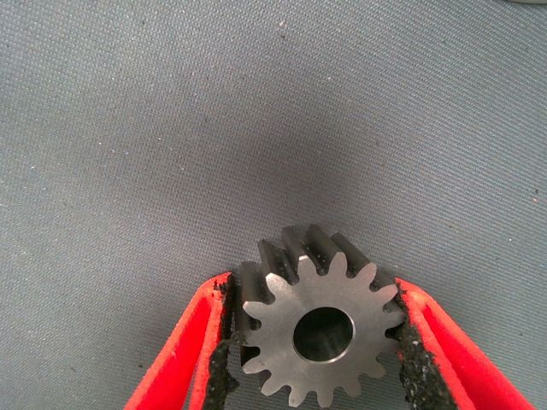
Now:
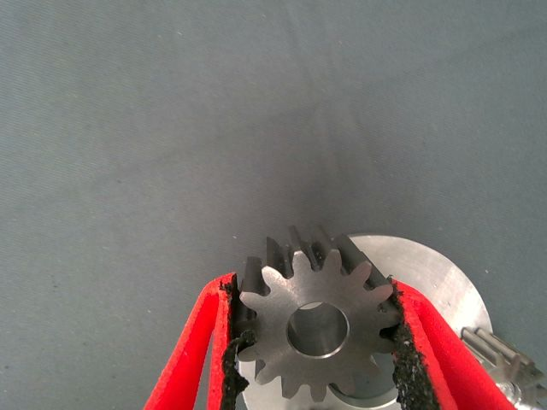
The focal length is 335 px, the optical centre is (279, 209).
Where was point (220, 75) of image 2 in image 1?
out of view
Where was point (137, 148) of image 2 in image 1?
out of view
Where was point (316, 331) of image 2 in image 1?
moved
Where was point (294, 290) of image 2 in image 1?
moved
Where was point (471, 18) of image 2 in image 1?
out of view
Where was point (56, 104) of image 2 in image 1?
out of view
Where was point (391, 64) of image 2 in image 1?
out of view
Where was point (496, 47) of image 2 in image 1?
out of view
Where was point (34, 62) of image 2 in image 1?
out of view
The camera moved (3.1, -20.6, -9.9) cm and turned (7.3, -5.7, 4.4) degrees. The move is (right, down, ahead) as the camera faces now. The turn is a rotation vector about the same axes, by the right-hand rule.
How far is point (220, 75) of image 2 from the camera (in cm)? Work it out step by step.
In image 1: out of view, so can't triangulate
Depth by eye ≈ 17.3 cm
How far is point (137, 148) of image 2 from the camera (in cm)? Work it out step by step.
In image 1: out of view, so can't triangulate
Depth by eye ≈ 17.3 cm
